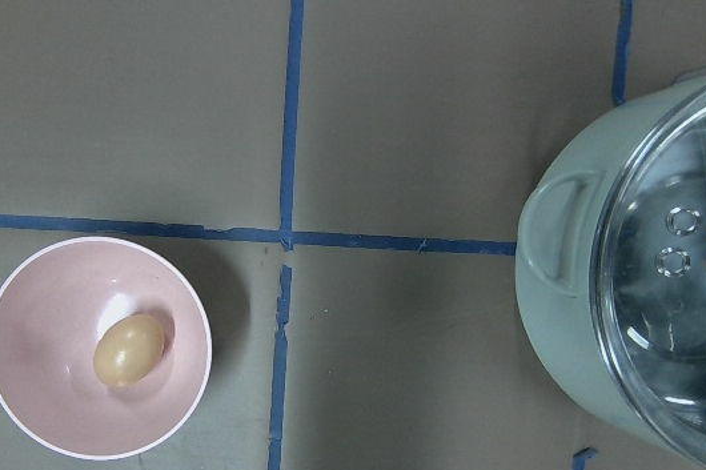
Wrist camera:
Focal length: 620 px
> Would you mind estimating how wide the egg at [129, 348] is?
I'd estimate 58 millimetres.
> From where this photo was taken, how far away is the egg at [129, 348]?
It's roughly 437 millimetres from the lens.
